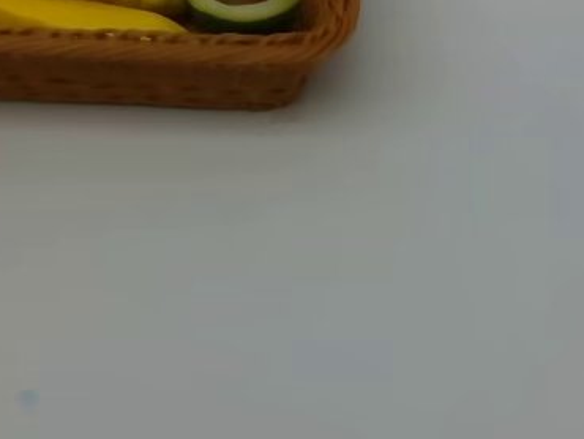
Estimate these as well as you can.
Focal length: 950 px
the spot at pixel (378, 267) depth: 18.5in
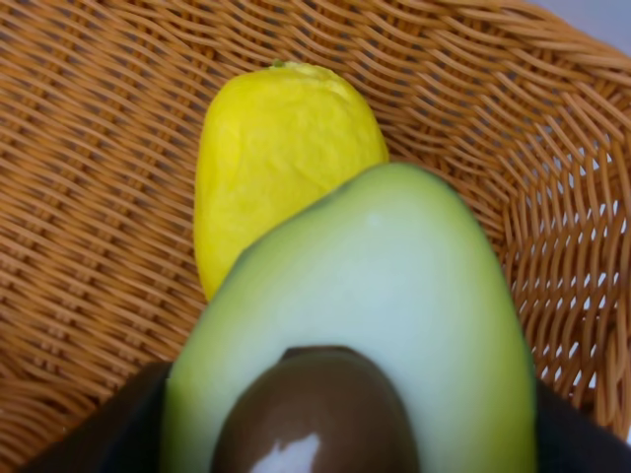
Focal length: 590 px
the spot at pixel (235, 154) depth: 6.0in
